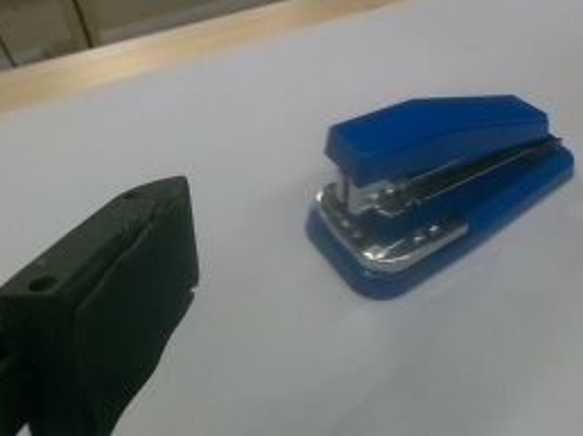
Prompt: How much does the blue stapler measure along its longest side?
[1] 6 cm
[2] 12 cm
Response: [2] 12 cm

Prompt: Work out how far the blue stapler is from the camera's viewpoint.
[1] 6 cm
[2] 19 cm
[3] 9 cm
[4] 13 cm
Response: [2] 19 cm

